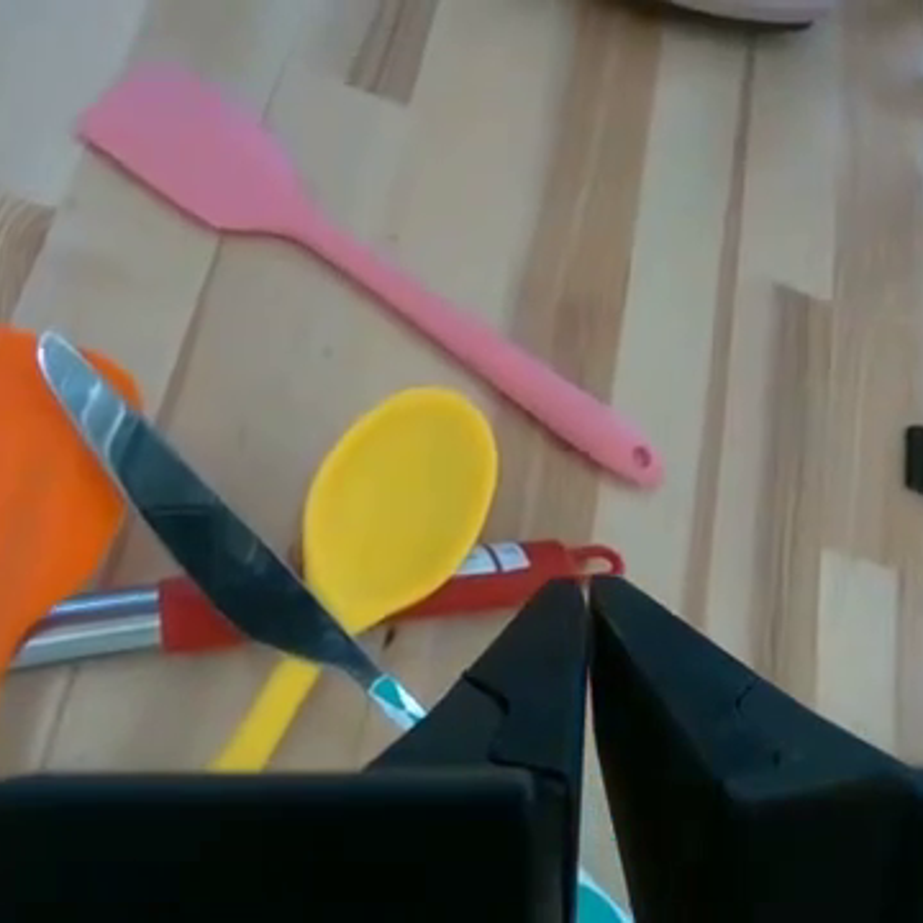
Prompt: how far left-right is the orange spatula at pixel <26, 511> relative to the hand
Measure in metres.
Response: left: 0.121 meters

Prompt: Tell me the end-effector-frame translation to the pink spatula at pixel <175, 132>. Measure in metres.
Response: left: 0.115 meters, up: 0.067 meters and forward: 0.179 meters

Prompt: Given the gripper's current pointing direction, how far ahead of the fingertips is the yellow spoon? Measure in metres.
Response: about 0.106 meters

